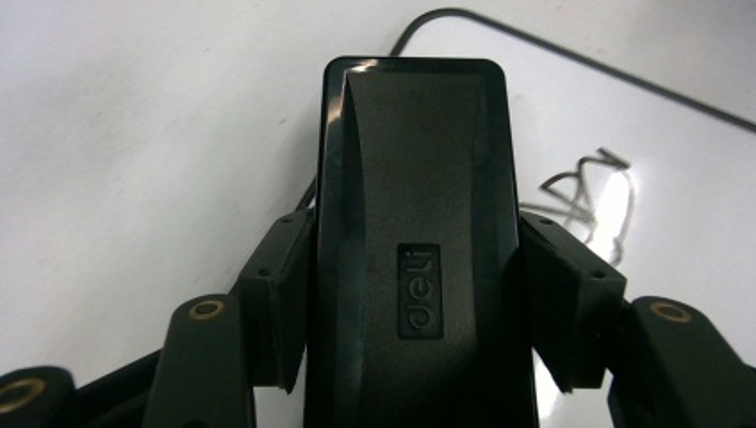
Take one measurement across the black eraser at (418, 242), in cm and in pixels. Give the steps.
Actual span: about 4.2 cm
Opposite edges: (318, 242), (517, 242)
Span in pixels = 517 - 318 = 199 px
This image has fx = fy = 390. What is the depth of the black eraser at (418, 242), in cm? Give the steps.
Distance = focal length * actual span / span in pixels = 390 * 4.2 / 199 = 8.2 cm
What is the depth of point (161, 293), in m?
0.123
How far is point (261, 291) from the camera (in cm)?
6.4
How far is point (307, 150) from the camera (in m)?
0.135
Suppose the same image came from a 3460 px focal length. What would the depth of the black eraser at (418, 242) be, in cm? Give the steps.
Distance = focal length * actual span / span in pixels = 3460 * 4.2 / 199 = 73.0 cm
